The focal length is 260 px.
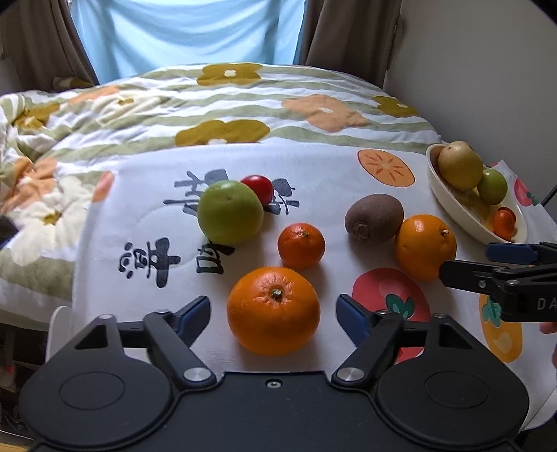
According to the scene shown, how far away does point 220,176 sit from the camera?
0.266 m

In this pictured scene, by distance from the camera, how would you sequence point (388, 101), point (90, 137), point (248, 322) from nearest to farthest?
point (248, 322), point (90, 137), point (388, 101)

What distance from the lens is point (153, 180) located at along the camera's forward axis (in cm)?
25.3

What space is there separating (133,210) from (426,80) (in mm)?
1372

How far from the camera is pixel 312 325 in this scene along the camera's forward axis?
13.9cm

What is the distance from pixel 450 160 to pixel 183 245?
34.6cm

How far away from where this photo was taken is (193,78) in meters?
0.891

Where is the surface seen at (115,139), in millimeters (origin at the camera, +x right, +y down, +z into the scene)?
(-472, -305, 625)

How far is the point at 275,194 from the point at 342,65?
4.610 ft

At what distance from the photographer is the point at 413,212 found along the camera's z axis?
26.8 cm

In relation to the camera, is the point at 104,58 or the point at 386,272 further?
the point at 104,58

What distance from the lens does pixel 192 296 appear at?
0.184 metres

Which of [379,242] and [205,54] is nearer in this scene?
[379,242]

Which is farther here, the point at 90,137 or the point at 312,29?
the point at 312,29

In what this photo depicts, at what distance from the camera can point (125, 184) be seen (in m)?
0.246

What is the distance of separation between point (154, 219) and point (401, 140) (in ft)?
2.649

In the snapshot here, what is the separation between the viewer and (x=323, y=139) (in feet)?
2.205

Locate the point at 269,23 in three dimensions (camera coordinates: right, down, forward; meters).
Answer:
(-0.027, -1.226, 1.076)

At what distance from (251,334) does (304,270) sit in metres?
0.087

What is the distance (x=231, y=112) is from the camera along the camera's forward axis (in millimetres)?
712

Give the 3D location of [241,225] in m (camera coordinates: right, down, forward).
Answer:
(-0.024, -0.012, 0.193)

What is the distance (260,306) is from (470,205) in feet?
1.102

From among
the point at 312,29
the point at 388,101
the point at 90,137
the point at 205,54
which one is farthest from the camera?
the point at 205,54
